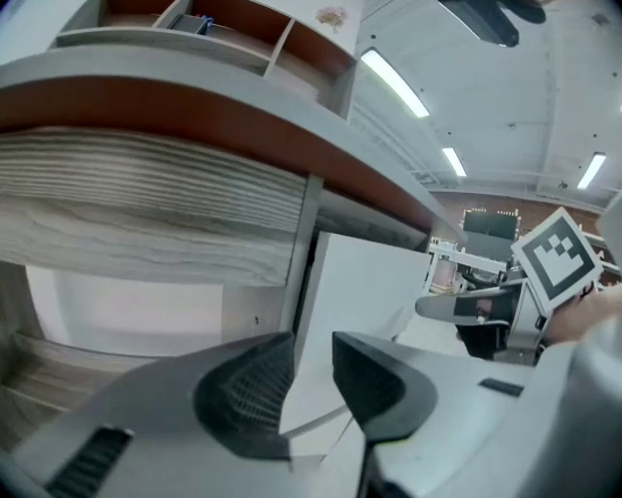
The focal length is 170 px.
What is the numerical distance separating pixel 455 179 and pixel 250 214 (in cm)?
507.7

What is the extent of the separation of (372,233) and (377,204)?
33 millimetres

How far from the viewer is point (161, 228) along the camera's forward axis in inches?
2.63

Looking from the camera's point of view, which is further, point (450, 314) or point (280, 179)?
point (450, 314)

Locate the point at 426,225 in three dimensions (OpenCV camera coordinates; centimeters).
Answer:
(14.0, -2.9, 18.4)

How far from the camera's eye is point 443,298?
0.515ft

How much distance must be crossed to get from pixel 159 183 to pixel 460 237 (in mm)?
326

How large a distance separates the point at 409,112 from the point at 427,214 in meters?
3.204

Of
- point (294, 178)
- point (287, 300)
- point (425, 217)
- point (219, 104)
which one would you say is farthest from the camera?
point (425, 217)

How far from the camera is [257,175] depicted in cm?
8.5

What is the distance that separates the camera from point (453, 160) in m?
2.351

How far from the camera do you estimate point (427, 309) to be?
173mm

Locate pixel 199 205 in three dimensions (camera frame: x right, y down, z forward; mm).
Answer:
(-55, -21, 74)

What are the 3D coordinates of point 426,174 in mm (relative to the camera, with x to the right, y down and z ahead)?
(2818, -1849, 3539)

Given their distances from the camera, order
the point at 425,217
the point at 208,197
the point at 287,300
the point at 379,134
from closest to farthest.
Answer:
the point at 208,197 < the point at 287,300 < the point at 425,217 < the point at 379,134

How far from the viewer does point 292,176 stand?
96 millimetres

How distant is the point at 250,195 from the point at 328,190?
0.180 feet

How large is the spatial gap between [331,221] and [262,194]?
0.063 meters

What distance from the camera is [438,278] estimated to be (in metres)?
1.884

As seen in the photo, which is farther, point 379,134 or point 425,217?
point 379,134

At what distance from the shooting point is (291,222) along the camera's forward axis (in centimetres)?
10.4

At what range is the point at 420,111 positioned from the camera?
1.567 m

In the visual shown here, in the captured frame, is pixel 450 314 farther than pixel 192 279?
Yes
